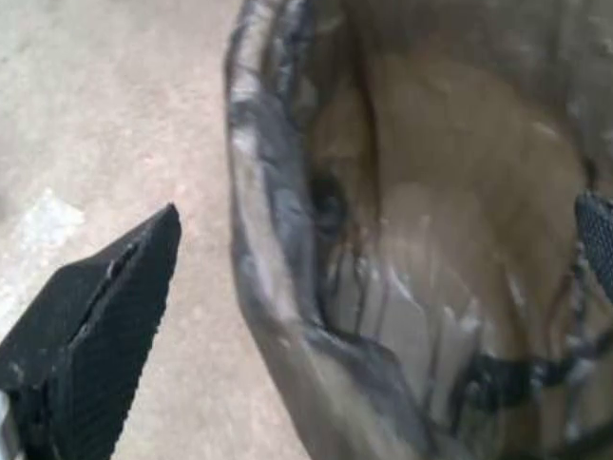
distant one of point x=184, y=156, point x=483, y=335 ... Point x=184, y=156.
point x=73, y=89 depth (from camera) ... 497 mm.
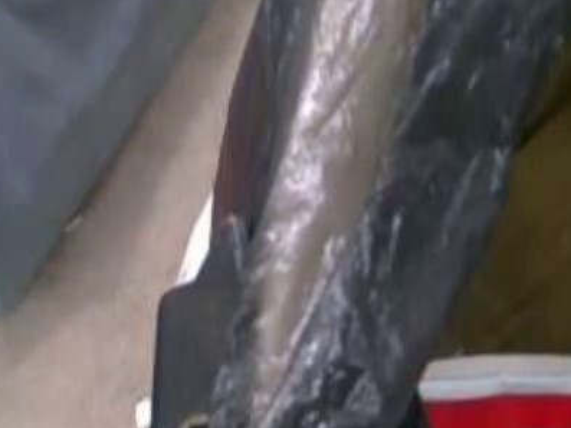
distant one of point x=74, y=412, point x=184, y=194 ... Point x=184, y=194.
point x=16, y=163 depth (from camera) ... 576 mm.
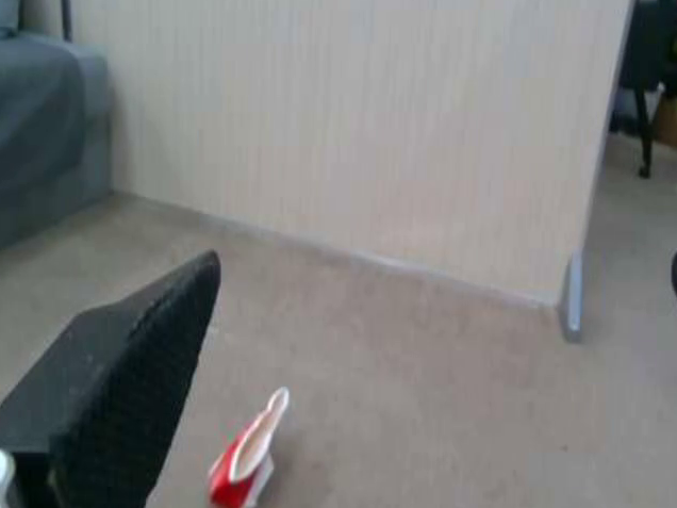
distant one of point x=460, y=178, the wrapper near x=248, y=469 ... Point x=460, y=178.
point x=643, y=387 depth (from camera) ... 1002 mm.
